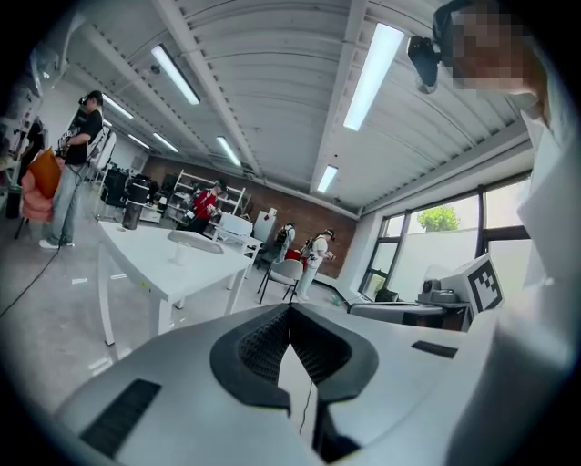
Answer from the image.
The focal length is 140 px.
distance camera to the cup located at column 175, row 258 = 0.44 m.
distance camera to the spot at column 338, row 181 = 3.45 m.
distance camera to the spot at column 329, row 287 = 4.44 m.
